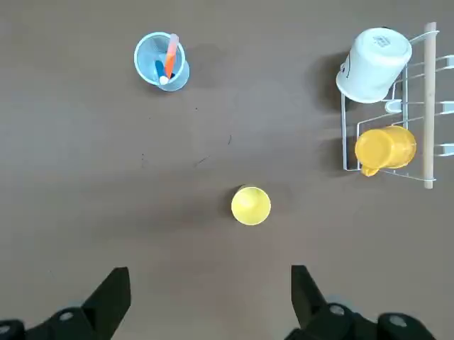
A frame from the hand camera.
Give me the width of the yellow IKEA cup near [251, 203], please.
~3.0 inches.

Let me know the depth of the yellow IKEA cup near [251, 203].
~21.3 inches.

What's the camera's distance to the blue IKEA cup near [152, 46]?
~19.9 inches.

